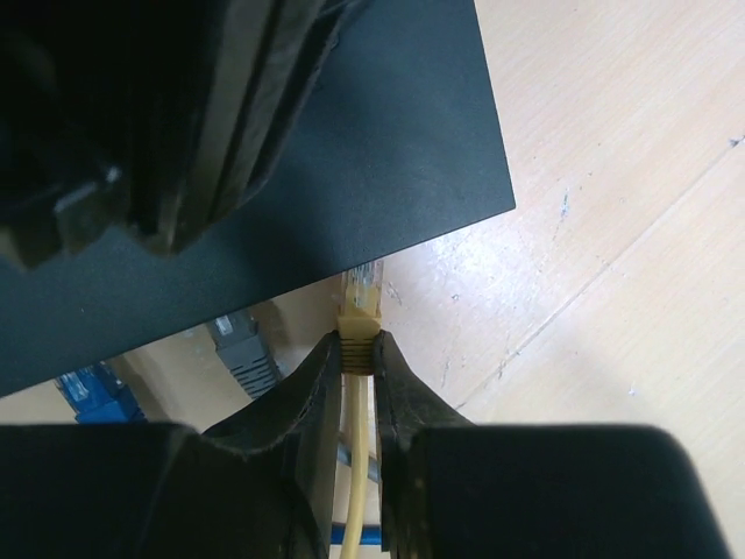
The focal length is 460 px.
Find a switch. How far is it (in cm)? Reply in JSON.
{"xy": [384, 151], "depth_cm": 11.8}
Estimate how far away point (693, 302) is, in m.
0.179
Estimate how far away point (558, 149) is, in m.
0.150
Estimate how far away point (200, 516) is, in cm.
3.7
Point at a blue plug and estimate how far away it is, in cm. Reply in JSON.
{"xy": [93, 390], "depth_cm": 13.0}
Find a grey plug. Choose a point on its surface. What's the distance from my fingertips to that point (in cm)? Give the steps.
Where the fingertips would meet: pixel (358, 342), depth ≈ 14.9 cm
Grey plug: pixel (239, 349), depth ≈ 14.2 cm
Forward = object depth - fingertip depth = 14.2 - 14.9 = -0.7 cm
Right of the fingertips ≈ -3.7 cm
Down from the fingertips ≈ 0.1 cm
Straight-line distance = √(forward² + right² + down²) = √((-0.7)² + (-3.7)² + 0.1²) = 3.8 cm
